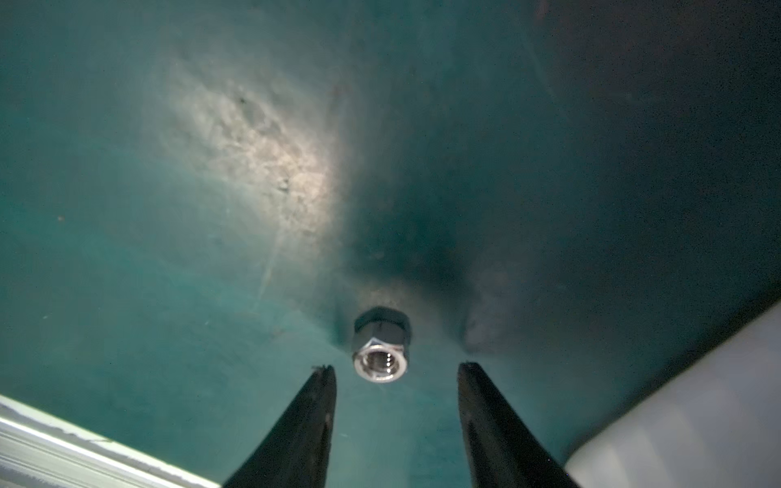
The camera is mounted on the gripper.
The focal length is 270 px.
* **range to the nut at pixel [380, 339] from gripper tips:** 2.0 cm
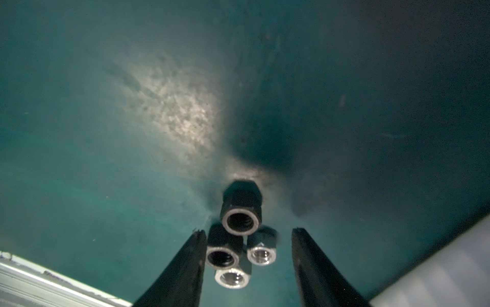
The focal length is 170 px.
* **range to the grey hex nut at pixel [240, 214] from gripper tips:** 1.7 cm
